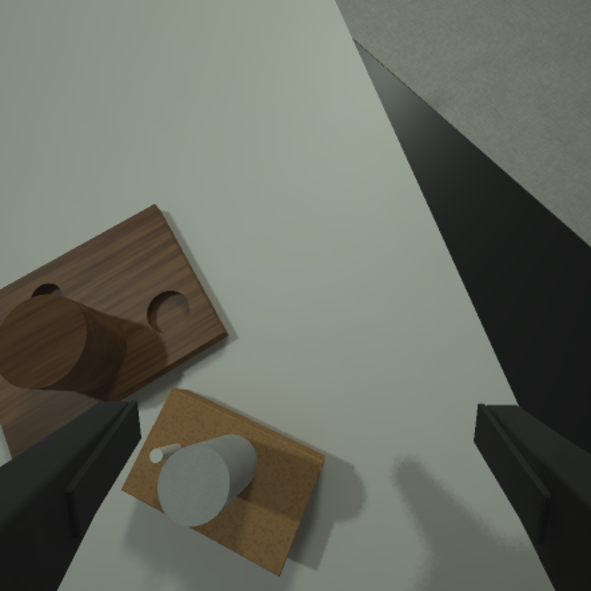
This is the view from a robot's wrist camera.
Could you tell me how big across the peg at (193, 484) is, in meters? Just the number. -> 0.023
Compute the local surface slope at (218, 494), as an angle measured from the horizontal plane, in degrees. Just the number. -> 1
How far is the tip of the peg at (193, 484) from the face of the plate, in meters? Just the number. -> 0.052
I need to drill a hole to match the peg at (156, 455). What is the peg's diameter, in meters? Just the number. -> 0.005
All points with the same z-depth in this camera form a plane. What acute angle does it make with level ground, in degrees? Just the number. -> 15
